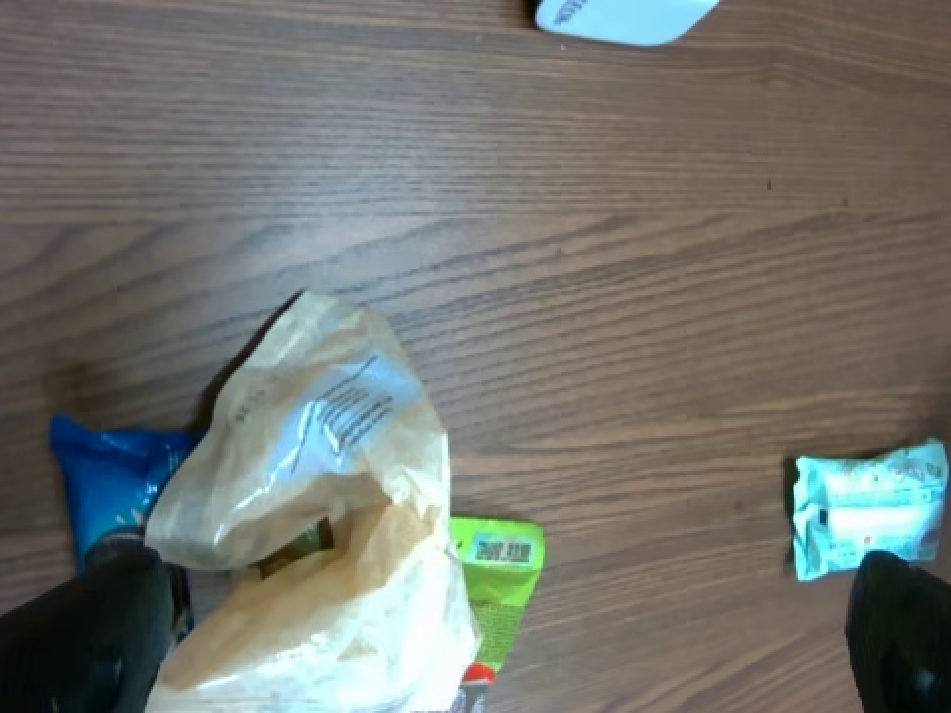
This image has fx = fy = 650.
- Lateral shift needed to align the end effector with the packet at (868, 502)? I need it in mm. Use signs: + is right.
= 245
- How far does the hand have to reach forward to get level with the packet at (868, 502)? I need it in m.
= 0.269
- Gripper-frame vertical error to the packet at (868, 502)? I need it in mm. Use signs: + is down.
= 200
